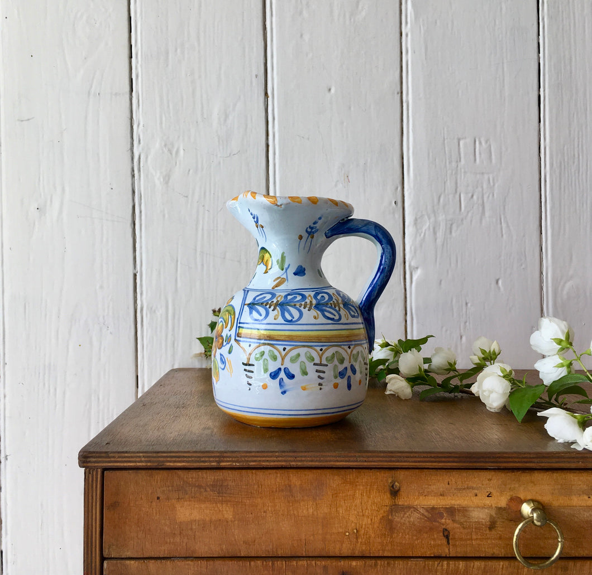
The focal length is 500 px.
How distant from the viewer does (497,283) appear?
80 cm

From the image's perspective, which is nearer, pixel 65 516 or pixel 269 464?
pixel 269 464

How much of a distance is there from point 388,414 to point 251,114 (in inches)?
20.6

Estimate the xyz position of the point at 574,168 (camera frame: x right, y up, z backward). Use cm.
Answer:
(44, 19, -80)

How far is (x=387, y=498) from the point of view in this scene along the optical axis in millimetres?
406

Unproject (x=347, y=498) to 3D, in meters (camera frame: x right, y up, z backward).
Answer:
(0.04, -0.17, -0.40)

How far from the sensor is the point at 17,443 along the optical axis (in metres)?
0.80

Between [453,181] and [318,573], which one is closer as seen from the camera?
[318,573]

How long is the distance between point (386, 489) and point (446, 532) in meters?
0.06

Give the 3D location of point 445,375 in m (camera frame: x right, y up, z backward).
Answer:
(0.21, -0.12, -0.71)

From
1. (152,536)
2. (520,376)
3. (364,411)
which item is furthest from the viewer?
(520,376)

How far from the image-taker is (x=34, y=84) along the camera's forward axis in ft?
2.63

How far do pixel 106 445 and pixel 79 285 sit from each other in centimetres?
45

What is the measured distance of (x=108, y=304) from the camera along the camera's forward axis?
80 cm

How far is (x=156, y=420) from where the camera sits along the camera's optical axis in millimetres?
497

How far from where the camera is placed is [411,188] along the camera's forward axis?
80 cm

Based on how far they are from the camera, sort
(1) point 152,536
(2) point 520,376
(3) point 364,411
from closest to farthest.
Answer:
(1) point 152,536 → (3) point 364,411 → (2) point 520,376

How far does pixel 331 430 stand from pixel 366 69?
1.93 ft

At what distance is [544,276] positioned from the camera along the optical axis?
800 millimetres

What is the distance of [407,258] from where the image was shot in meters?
0.80

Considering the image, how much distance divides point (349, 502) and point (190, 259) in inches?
19.7

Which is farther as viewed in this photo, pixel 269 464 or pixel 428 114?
pixel 428 114

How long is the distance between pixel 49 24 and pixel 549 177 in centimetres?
84
